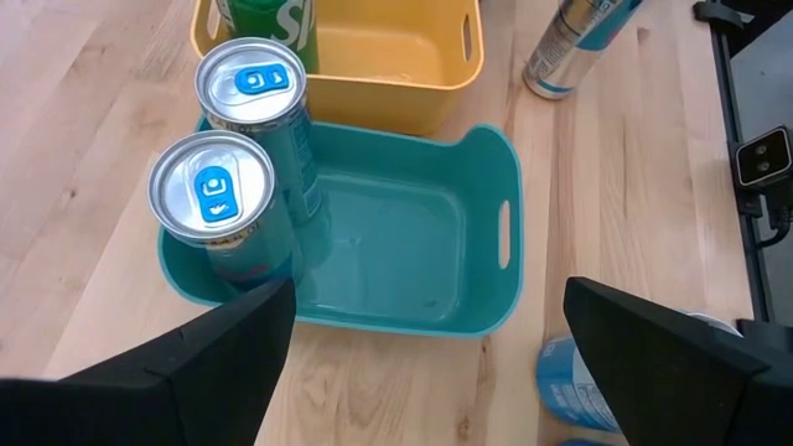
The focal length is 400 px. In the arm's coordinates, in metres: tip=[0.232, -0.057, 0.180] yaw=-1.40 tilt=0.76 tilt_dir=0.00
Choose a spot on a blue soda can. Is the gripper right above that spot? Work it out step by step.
Blue soda can: at (587, 22)
Going straight down, the gripper lands at: (373, 359)
Error right in the image: about 0.157 m
Error up in the image: about 0.249 m
Image right, in the arm's axes = (cos(yaw), sin(yaw)) = (cos(-1.40), sin(-1.40)) = (0.170, -0.985)
Image up, in the arm's axes = (-sin(yaw), cos(yaw)) = (0.985, 0.170)
Move = error right * image right + error up * image up = 0.157 * (0.170, -0.985) + 0.249 * (0.985, 0.170) = (0.272, -0.112) m
Goal = tip + move = (0.232, -0.057) + (0.272, -0.112) = (0.504, -0.169) m
Length of the move = sqrt(0.272^2 + (-0.112)^2) = 0.294 m
Lined up (within 0.02 m)? 0.294 >= 0.02, so no
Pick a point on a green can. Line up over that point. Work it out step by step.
Green can: at (279, 20)
Going straight down, the gripper lands at: (373, 359)
Error right in the image: about -0.077 m
Error up in the image: about 0.205 m
Image right, in the arm's axes = (cos(yaw), sin(yaw)) = (cos(-1.40), sin(-1.40)) = (0.170, -0.985)
Image up, in the arm's axes = (-sin(yaw), cos(yaw)) = (0.985, 0.170)
Move = error right * image right + error up * image up = -0.077 * (0.170, -0.985) + 0.205 * (0.985, 0.170) = (0.189, 0.111) m
Goal = tip + move = (0.232, -0.057) + (0.189, 0.111) = (0.421, 0.054) m
Length of the move = sqrt(0.189^2 + 0.111^2) = 0.219 m
Lined up before the move (within 0.02 m)? 0.219 >= 0.02, so no
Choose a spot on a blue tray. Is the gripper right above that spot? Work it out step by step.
Blue tray: at (405, 276)
Going straight down, the gripper lands at: (373, 359)
Error right in the image: about 0.024 m
Error up in the image: about 0.061 m
Image right, in the arm's axes = (cos(yaw), sin(yaw)) = (cos(-1.40), sin(-1.40)) = (0.170, -0.985)
Image up, in the arm's axes = (-sin(yaw), cos(yaw)) = (0.985, 0.170)
Move = error right * image right + error up * image up = 0.024 * (0.170, -0.985) + 0.061 * (0.985, 0.170) = (0.064, -0.013) m
Goal = tip + move = (0.232, -0.057) + (0.064, -0.013) = (0.296, -0.070) m
Length of the move = sqrt(0.064^2 + (-0.013)^2) = 0.065 m
Lined up (within 0.02 m)? 0.065 >= 0.02, so no
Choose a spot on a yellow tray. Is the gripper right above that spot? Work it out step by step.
Yellow tray: at (400, 47)
Going straight down, the gripper lands at: (373, 359)
Error right in the image: about 0.019 m
Error up in the image: about 0.290 m
Image right, in the arm's axes = (cos(yaw), sin(yaw)) = (cos(-1.40), sin(-1.40)) = (0.170, -0.985)
Image up, in the arm's axes = (-sin(yaw), cos(yaw)) = (0.985, 0.170)
Move = error right * image right + error up * image up = 0.019 * (0.170, -0.985) + 0.290 * (0.985, 0.170) = (0.289, 0.031) m
Goal = tip + move = (0.232, -0.057) + (0.289, 0.031) = (0.521, -0.026) m
Length of the move = sqrt(0.289^2 + 0.031^2) = 0.291 m
Lined up (within 0.02 m)? 0.291 >= 0.02, so no
